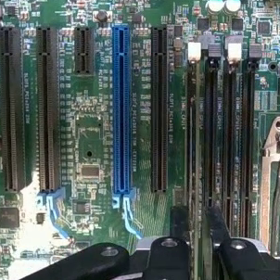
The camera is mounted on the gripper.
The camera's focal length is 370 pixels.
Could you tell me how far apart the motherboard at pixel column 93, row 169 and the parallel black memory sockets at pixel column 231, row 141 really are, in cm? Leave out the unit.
7.9
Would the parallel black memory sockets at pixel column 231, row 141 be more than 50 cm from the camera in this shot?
no
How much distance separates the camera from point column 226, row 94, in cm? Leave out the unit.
19.5
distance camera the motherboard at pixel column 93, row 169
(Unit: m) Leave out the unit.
0.209
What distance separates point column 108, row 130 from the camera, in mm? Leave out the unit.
206
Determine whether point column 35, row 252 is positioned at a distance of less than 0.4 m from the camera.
yes
